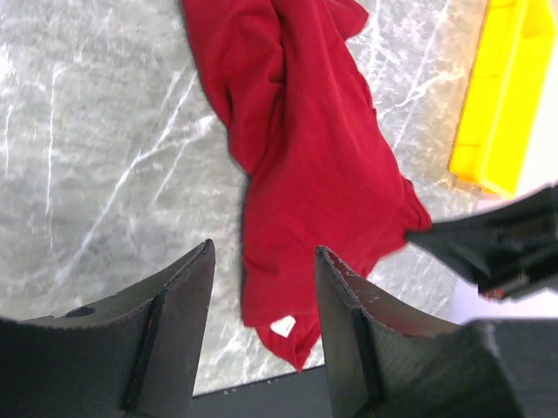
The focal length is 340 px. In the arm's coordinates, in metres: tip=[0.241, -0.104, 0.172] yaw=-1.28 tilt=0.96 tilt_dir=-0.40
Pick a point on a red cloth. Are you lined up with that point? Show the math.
Red cloth: pixel (283, 83)
Going straight down, the gripper lands at: (131, 202)
Gap right in the image ~ 0.116 m
Gap up in the image ~ 0.097 m
Image right, in the arm's axes = (cos(yaw), sin(yaw)) = (cos(-1.28), sin(-1.28)) = (0.287, -0.958)
Image up, in the arm's axes = (-sin(yaw), cos(yaw)) = (0.958, 0.287)
Move = gap right * image right + gap up * image up = 0.116 * (0.287, -0.958) + 0.097 * (0.958, 0.287) = (0.126, -0.083) m
New position = tip + move = (0.241, -0.104) + (0.126, -0.083) = (0.367, -0.187) m
Distance to move = sqrt(0.126**2 + (-0.083)**2) = 0.151 m
Lined up (within 0.02 m)? 0.151 >= 0.02, so no
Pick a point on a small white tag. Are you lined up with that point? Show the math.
Small white tag: pixel (282, 326)
Going straight down, the gripper lands at: (131, 202)
Gap right in the image ~ 0.153 m
Gap up in the image ~ -0.159 m
Image right, in the arm's axes = (cos(yaw), sin(yaw)) = (cos(-1.28), sin(-1.28)) = (0.287, -0.958)
Image up, in the arm's axes = (-sin(yaw), cos(yaw)) = (0.958, 0.287)
Move = gap right * image right + gap up * image up = 0.153 * (0.287, -0.958) + (-0.159) * (0.958, 0.287) = (-0.108, -0.192) m
New position = tip + move = (0.241, -0.104) + (-0.108, -0.192) = (0.133, -0.296) m
Distance to move = sqrt((-0.108)**2 + (-0.192)**2) = 0.220 m
Lined up (within 0.02 m)? 0.220 >= 0.02, so no
